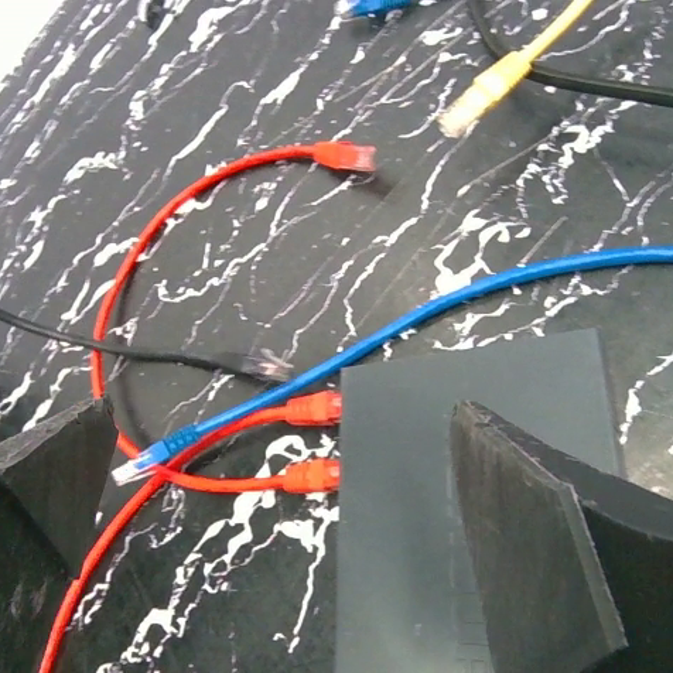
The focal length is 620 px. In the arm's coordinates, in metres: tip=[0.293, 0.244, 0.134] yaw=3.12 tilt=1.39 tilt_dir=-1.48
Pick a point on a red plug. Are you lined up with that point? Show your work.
Red plug: pixel (340, 156)
Where the gripper would land if it went straight down: (421, 490)
Offset right in the image ≈ -0.029 m
Offset up in the image ≈ 0.180 m
Image right, in the arm's axes = (cos(yaw), sin(yaw)) = (cos(3.12), sin(3.12)) = (-1.000, 0.022)
Image up, in the arm's axes = (-sin(yaw), cos(yaw)) = (-0.022, -1.000)
Move = offset right · image right + offset up · image up = -0.029 · (-1.000, 0.022) + 0.180 · (-0.022, -1.000) = (0.025, -0.181) m
Goal = tip + move = (0.293, 0.244) + (0.025, -0.181) = (0.318, 0.063) m
Length of the move = √(0.025² + (-0.181)²) = 0.183 m
Lined up (within 0.02 m)? 0.183 ≥ 0.02, so no
